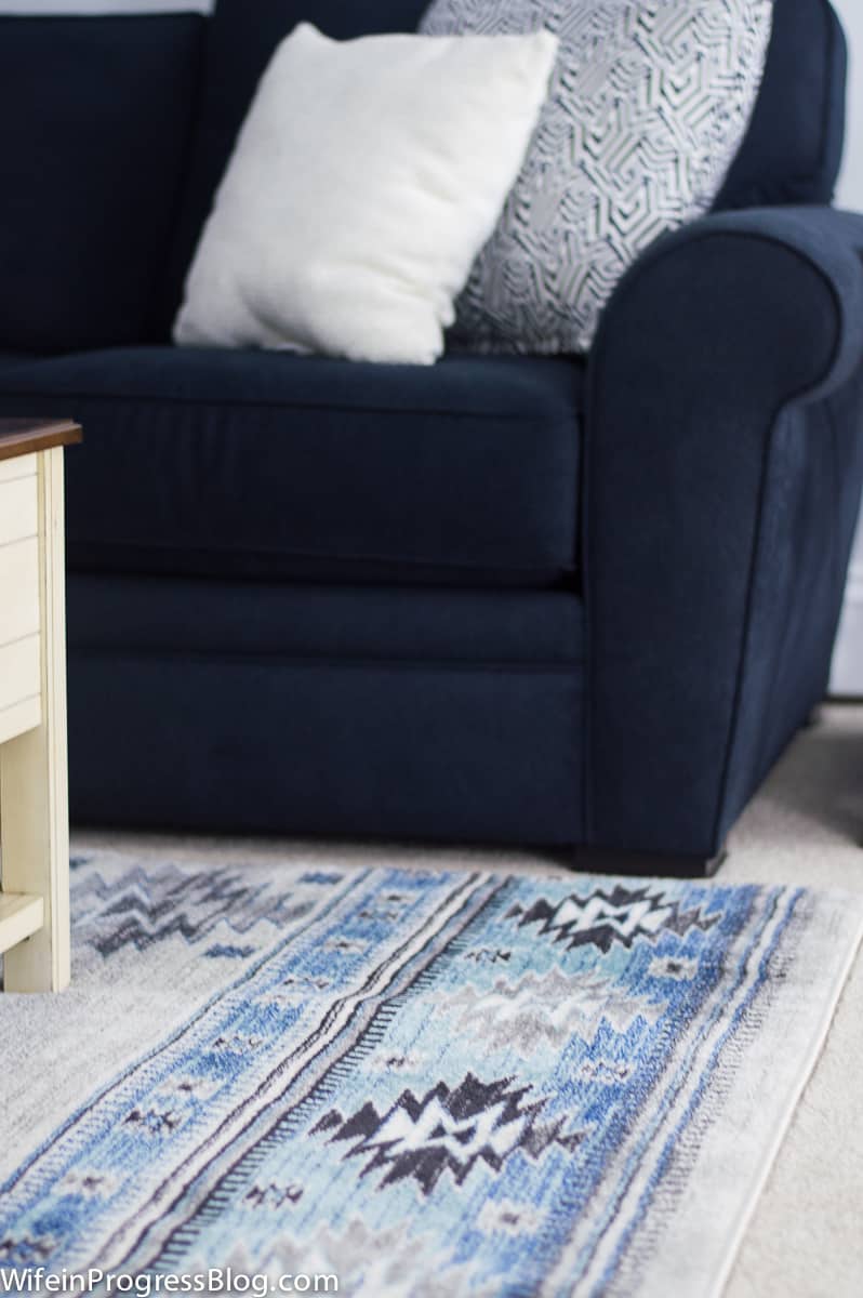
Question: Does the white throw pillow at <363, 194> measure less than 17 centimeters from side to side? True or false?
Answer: false

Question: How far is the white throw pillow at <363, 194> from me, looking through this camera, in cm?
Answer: 322 centimeters

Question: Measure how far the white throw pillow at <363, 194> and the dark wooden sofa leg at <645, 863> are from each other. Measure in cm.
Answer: 88 centimeters

